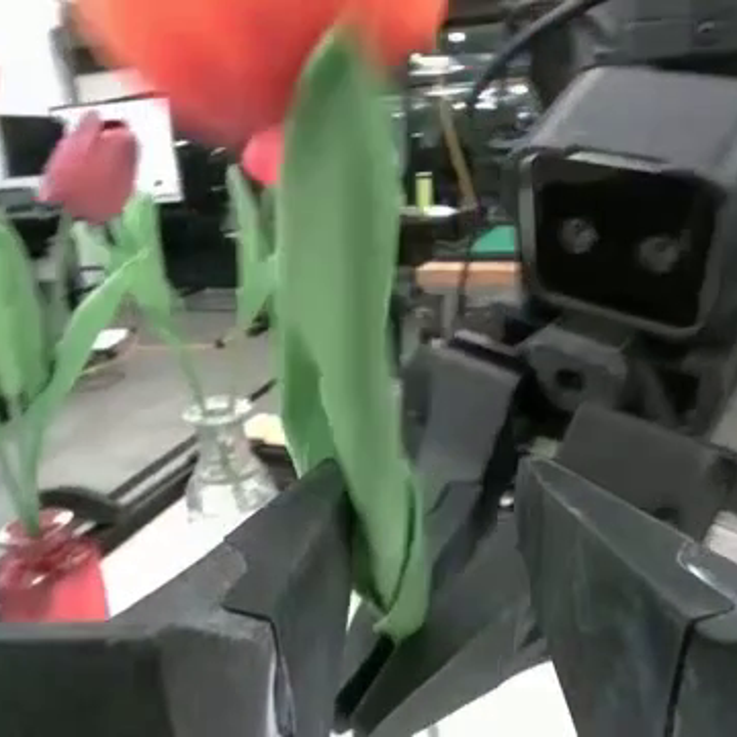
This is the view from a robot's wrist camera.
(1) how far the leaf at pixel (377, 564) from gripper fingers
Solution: 17 millimeters
